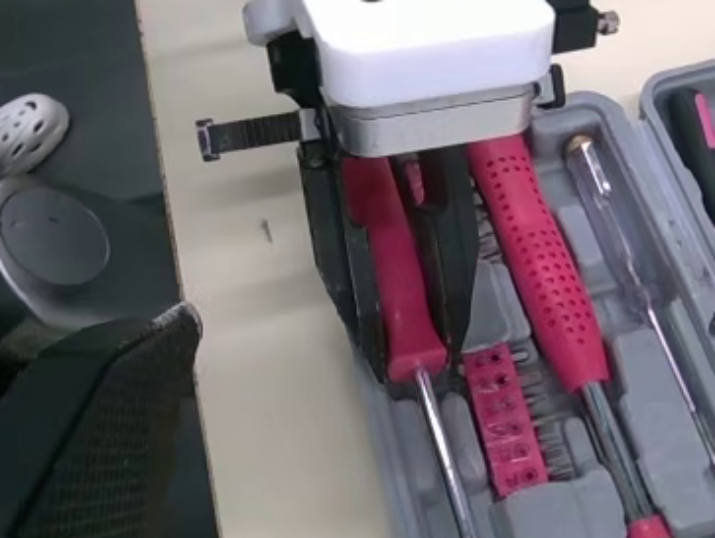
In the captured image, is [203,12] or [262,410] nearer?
[262,410]

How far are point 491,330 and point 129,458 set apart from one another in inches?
7.22

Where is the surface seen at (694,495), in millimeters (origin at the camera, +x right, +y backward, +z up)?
(100, -222, -67)

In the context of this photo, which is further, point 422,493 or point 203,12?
point 203,12

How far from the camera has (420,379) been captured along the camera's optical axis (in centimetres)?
23.6

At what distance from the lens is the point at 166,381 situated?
9.4 centimetres

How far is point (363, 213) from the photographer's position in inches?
9.13

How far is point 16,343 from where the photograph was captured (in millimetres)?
342

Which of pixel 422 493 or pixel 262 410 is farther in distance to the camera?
pixel 262 410

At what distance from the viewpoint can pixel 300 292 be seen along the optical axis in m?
0.287

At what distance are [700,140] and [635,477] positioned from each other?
0.125 m

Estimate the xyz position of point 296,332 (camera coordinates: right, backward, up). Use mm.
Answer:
(-22, -280, -23)

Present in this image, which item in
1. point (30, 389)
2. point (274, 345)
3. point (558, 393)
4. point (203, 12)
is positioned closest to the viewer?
point (30, 389)

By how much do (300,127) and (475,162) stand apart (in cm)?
8.1

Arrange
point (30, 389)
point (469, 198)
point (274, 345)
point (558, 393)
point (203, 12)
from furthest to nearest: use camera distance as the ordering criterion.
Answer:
point (203, 12)
point (274, 345)
point (558, 393)
point (469, 198)
point (30, 389)

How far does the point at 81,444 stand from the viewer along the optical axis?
68 mm

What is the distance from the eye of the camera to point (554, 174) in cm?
28.9

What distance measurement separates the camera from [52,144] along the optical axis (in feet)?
3.776

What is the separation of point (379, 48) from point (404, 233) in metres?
0.102

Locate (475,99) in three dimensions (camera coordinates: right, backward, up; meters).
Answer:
(0.023, -0.150, 0.033)

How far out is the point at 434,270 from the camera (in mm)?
230

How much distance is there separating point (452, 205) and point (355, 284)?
0.037 m

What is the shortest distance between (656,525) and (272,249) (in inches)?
6.46
